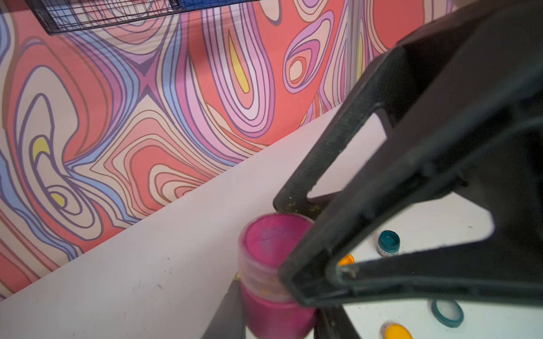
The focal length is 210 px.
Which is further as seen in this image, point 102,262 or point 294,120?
point 294,120

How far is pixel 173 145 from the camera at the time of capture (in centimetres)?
53.5

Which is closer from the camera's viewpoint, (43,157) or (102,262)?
(43,157)

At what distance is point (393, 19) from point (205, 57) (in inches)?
22.99

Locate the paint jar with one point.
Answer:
(278, 321)

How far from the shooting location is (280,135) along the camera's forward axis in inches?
28.70

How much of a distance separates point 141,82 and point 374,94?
19.90 inches

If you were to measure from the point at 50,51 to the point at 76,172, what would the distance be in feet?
0.700

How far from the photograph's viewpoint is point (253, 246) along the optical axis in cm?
7.6

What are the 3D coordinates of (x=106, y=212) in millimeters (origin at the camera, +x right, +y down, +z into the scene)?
(-387, 95, 500)

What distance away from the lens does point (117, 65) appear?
41.7 cm

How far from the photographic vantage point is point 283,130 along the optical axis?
0.728 meters

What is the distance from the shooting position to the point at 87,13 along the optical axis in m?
0.361

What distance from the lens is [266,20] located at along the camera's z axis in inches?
22.01

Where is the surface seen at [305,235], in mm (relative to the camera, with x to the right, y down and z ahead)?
(12, 21, 70)

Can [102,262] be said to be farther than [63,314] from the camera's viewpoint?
Yes

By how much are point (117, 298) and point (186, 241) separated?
0.460 feet

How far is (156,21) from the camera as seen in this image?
1.404ft
